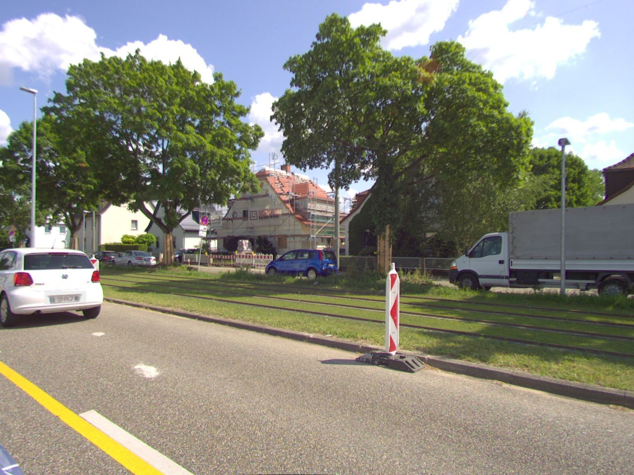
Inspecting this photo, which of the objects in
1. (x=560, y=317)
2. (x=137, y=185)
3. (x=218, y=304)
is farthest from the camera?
(x=137, y=185)

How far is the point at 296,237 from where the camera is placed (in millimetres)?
36288

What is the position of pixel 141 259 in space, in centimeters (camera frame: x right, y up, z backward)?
(-1347, -165, -2948)

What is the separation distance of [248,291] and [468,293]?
7.45 metres

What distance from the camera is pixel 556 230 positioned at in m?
13.0

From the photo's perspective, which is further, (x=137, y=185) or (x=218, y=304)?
(x=137, y=185)

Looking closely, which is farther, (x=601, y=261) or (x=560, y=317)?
(x=601, y=261)

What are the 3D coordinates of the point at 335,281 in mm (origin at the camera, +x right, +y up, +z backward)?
(746, -1734, -16173)

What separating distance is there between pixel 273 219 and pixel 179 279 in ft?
60.9

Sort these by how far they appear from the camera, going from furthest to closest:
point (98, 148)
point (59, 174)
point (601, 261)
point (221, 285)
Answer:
point (59, 174), point (98, 148), point (221, 285), point (601, 261)

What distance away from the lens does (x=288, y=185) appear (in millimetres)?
42789

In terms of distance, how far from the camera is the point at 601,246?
12.2 meters

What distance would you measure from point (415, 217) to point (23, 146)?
35.4 metres

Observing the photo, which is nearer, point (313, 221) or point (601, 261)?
point (601, 261)

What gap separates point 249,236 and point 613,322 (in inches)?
1404

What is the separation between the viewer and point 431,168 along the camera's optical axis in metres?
19.6

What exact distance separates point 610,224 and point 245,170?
65.4 ft

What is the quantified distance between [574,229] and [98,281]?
13.2 meters

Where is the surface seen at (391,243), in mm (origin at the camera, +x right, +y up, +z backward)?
(3068, -249, -16683)

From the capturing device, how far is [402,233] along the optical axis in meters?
25.9

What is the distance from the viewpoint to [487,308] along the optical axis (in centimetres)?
1050

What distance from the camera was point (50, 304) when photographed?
6.13 metres

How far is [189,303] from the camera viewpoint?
34.5ft
